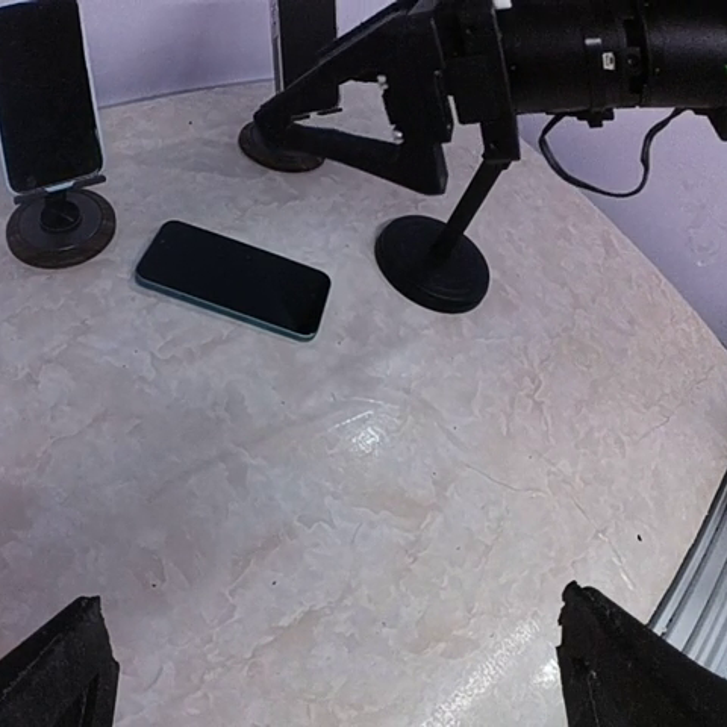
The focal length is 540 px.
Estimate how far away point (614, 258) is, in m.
0.617
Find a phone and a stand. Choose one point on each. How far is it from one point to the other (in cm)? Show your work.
Phone: at (247, 283), depth: about 40.5 cm
Stand: at (62, 227), depth: about 38.2 cm
Offset across the image: about 15.7 cm
Depth offset = 40.5 - 38.2 = 2.3 cm
Distance = sqrt(offset across the image^2 + depth offset^2) = sqrt(15.7^2 + 2.3^2) = 15.9 cm
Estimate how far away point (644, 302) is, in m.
0.584
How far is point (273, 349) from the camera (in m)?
0.388
